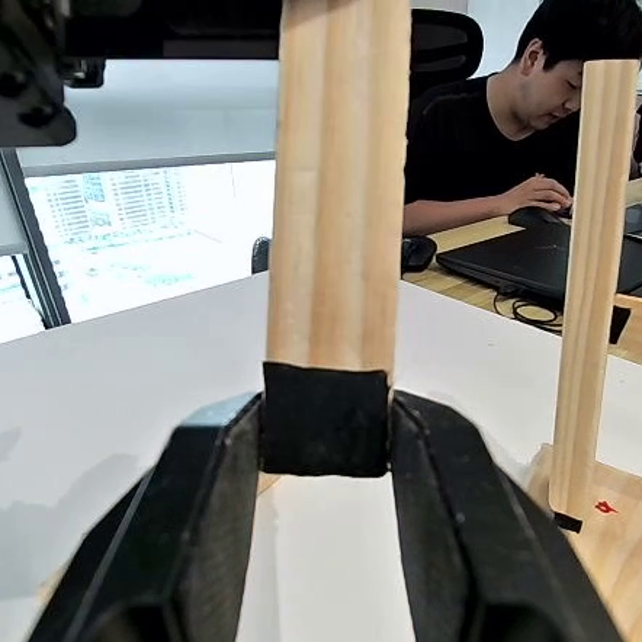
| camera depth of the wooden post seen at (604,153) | 0.183 meters. |
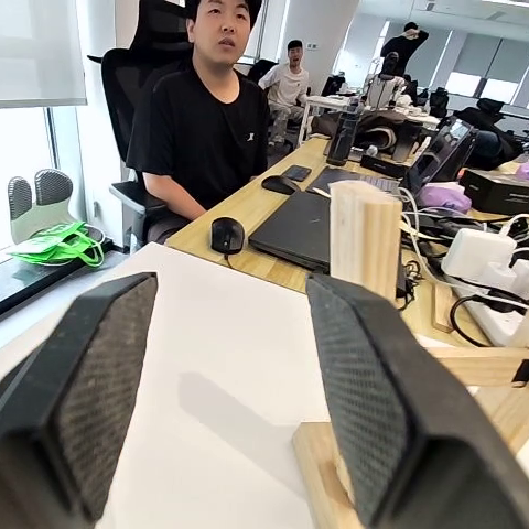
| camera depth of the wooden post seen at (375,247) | 0.157 meters. |
